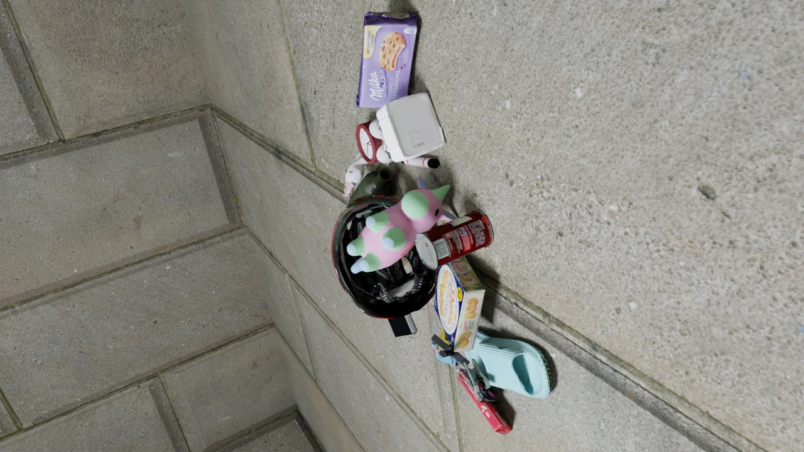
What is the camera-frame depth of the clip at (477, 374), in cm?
109.2
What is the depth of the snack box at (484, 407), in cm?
120.6
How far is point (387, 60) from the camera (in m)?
1.025
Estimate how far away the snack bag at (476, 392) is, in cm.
116.2
